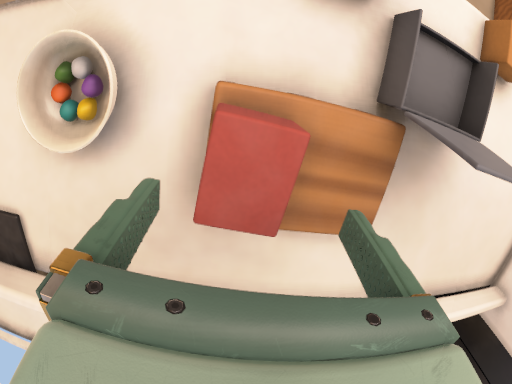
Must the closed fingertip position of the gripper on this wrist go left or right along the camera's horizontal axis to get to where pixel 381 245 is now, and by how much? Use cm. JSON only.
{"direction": "right", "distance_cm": 6.3}

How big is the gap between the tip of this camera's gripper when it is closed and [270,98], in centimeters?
11.5

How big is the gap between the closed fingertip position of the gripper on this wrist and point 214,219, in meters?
0.060

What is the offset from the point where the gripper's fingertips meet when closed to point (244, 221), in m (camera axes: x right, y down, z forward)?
(-0.008, 0.013, 0.054)

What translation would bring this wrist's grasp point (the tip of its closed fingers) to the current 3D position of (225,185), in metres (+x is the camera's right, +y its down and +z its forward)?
(-0.021, -0.015, 0.039)

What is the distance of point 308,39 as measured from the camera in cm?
23.9

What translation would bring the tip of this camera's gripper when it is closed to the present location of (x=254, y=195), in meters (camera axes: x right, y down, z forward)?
(0.000, -0.008, 0.045)

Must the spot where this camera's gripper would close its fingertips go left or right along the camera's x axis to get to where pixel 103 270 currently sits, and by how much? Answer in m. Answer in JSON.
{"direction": "left", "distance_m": 0.038}

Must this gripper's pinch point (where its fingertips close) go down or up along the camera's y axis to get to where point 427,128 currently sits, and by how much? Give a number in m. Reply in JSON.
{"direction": "up", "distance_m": 0.064}

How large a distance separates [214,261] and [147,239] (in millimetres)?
94

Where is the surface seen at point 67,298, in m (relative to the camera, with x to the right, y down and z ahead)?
(-0.043, 0.025, 0.047)

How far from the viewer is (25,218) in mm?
286

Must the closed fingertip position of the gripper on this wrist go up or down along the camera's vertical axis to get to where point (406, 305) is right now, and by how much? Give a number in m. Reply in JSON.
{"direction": "down", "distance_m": 0.024}

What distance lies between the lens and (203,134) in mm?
272

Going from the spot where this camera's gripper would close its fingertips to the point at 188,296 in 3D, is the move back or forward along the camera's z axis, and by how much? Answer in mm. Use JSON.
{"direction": "back", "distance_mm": 94}

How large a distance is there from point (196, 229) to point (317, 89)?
0.710ft

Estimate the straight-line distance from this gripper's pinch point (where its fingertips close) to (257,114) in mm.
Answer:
84

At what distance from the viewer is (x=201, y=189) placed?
0.191m

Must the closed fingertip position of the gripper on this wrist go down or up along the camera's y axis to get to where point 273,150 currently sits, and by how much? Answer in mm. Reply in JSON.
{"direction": "up", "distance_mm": 39}

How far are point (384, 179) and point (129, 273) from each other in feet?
0.892
